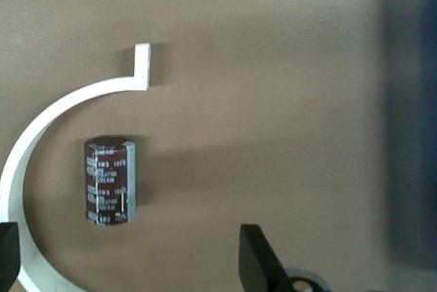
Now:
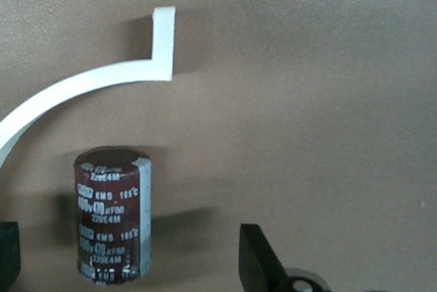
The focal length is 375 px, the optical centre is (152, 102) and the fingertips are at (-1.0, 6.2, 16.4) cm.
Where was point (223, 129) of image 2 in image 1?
[185, 122]
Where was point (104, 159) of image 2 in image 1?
[104, 141]
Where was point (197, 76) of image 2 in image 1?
[166, 87]
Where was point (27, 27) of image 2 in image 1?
[53, 54]
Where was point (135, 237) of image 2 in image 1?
[124, 193]
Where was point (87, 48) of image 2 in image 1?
[93, 68]
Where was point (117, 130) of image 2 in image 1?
[113, 123]
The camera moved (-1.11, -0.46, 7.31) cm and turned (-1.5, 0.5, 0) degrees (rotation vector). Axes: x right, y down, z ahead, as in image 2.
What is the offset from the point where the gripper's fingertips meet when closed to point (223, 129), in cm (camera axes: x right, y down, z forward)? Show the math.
Same point in image 1: (185, 122)
Lens distortion: small
With the camera's turn undone = (185, 122) rotated by (1.5, -0.5, 0) degrees = (182, 112)
Parallax in x = 182 - 223 = -41 px
Pixels from centre = 182 - 152 = 30 px
Depth = (focal length * move right - pixels from centre * move ahead) / parallax = (375 * (-1.11) - 30 * 7.31) / (-41) = (-416.25 - 219.3) / (-41) = -635.55 / (-41) = 15.5 cm
Right of the camera = (x - centre x) * depth / focal length = (223 - 152) * 15.5 / 375 = 2.9 cm
Down from the camera = (y - centre y) * depth / focal length = (129 - 102) * 15.5 / 375 = 1.1 cm
Offset = (right, down, depth) - fingertips = (2.9, 1.1, 15.5) - (-1.0, 6.2, 16.4) = (3.9, -5.1, -0.9) cm
Between the fingers? no
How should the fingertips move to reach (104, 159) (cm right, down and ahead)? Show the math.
Same point in image 1: (104, 141)
Lens distortion: small
With the camera's turn undone = (104, 141) rotated by (1.5, -0.5, 0) degrees = (101, 131)
Parallax in y = 131 - 159 = -28 px
Pixels from centre = 131 - 102 = 29 px
Depth = (focal length * move down - pixels from centre * move ahead) / parallax = (375 * (-0.46) - 29 * 7.31) / (-28) = (-172.5 - 211.99) / (-28) = -384.49 / (-28) = 13.7 cm
Right of the camera = (x - centre x) * depth / focal length = (104 - 152) * 13.7 / 375 = -1.8 cm
Down from the camera = (y - centre y) * depth / focal length = (159 - 102) * 13.7 / 375 = 2.1 cm
Offset = (right, down, depth) - fingertips = (-1.8, 2.1, 13.7) - (-1.0, 6.2, 16.4) = (-0.8, -4.1, -2.7) cm
Between the fingers? no
